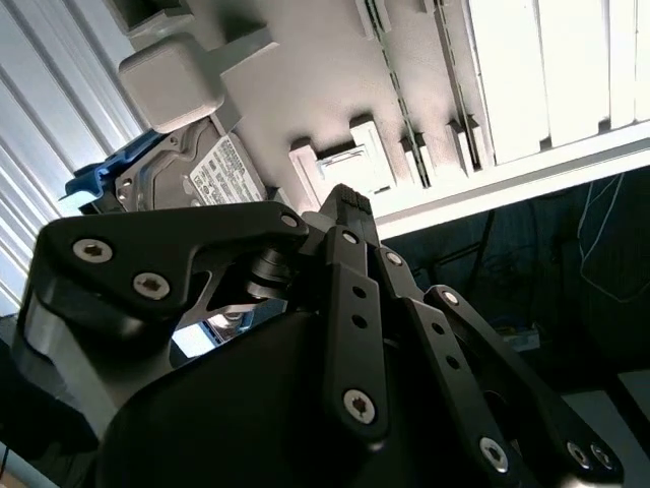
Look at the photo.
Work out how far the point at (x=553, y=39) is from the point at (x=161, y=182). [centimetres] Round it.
26 centimeters
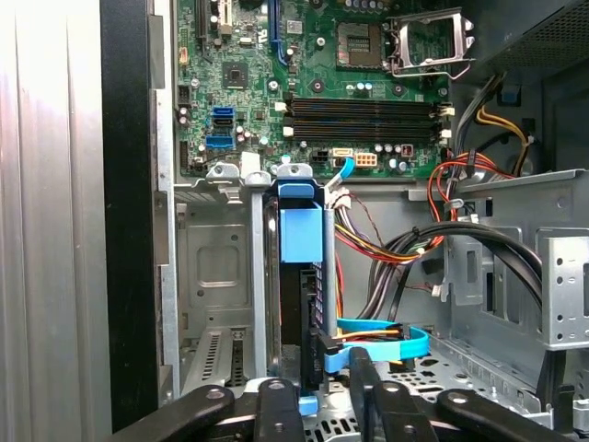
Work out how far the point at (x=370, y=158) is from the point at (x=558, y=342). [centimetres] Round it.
19 centimeters
